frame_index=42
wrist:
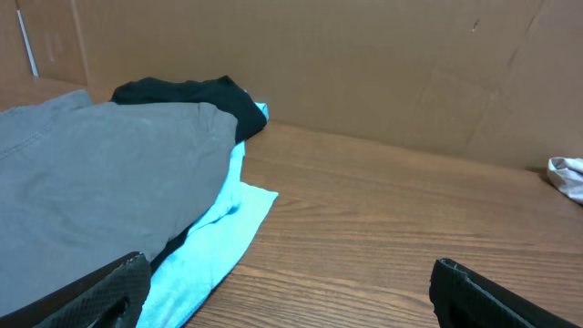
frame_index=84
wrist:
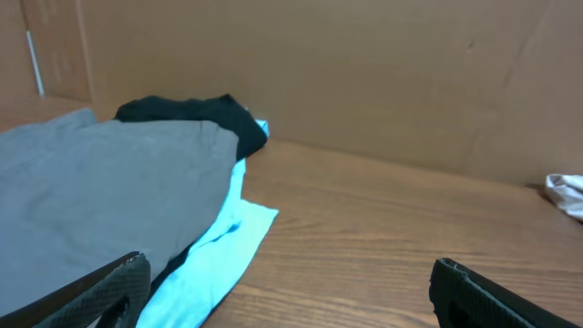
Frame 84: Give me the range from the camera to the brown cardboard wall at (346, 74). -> approx. 56.3 cm
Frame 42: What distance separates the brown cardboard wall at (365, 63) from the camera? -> approx. 55.4 cm
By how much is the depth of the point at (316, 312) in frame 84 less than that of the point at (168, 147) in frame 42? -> 9.7 cm
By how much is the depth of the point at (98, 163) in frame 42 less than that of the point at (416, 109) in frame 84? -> 26.1 cm
